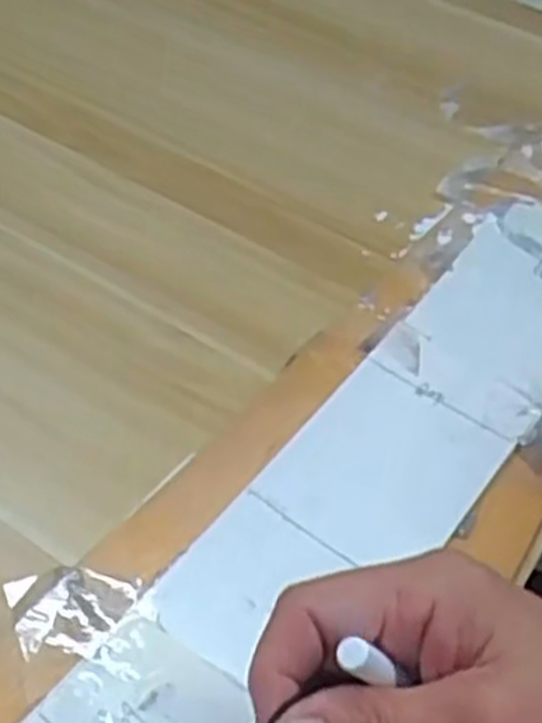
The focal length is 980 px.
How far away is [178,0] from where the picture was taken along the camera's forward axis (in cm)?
65.6

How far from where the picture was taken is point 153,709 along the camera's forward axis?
1.076 ft

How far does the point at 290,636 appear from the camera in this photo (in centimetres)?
28.4

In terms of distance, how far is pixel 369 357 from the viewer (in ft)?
1.483

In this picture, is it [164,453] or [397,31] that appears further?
[397,31]

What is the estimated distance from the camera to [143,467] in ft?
1.342

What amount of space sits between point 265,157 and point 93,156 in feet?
0.319

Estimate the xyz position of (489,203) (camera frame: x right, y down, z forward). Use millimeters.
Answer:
(117, -85, 551)

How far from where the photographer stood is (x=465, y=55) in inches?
25.64

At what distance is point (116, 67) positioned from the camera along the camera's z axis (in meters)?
0.601

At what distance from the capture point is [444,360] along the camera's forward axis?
0.458 m

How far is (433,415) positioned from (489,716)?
0.190 metres

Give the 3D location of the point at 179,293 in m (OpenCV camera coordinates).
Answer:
(-0.045, -0.033, 0.479)

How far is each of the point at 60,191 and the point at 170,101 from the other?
104mm

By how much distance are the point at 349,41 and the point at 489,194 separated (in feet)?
0.564

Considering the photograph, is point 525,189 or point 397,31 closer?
point 525,189

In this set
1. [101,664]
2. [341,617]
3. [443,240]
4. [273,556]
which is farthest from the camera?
[443,240]

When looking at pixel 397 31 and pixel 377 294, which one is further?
pixel 397 31

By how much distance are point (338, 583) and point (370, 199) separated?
11.98 inches

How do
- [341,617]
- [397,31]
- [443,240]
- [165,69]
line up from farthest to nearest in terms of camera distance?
1. [397,31]
2. [165,69]
3. [443,240]
4. [341,617]

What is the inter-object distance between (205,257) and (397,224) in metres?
0.108

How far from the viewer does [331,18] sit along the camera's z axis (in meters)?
0.666

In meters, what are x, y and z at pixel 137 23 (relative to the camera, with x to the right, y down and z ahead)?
(-0.086, -0.217, 0.637)
